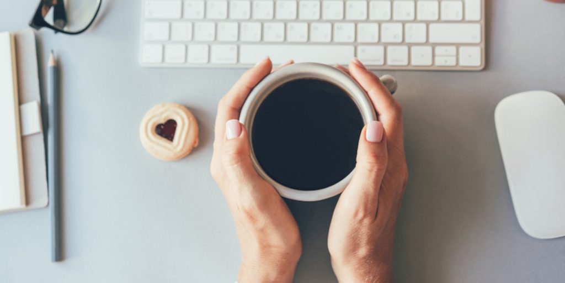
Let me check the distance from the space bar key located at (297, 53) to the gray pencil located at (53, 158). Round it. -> 22 centimetres
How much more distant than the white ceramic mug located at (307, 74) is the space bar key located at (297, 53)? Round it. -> 9 centimetres
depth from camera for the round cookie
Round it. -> 51 centimetres
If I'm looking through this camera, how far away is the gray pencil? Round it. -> 51 centimetres
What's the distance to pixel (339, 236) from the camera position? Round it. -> 46 centimetres
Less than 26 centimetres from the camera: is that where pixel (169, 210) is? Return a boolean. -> false
